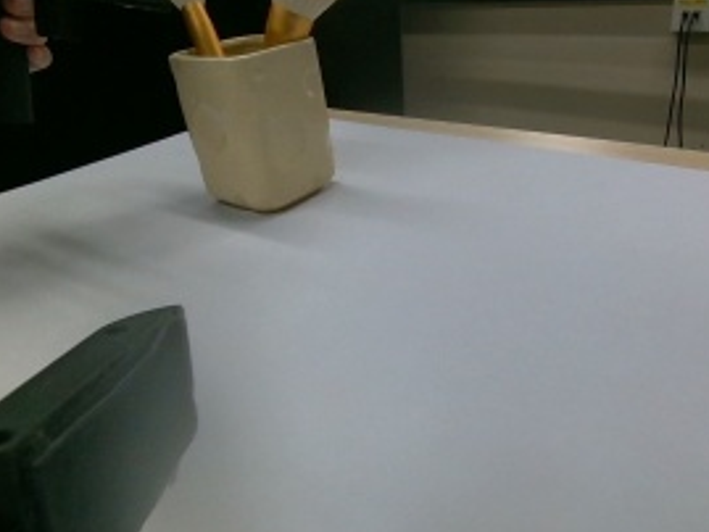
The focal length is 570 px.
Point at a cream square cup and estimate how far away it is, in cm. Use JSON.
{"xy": [249, 90], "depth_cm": 36.5}
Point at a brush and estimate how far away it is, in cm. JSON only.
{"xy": [304, 3], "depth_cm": 37.3}
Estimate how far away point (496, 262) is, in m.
0.322
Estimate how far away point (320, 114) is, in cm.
41.3
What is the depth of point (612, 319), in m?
0.267
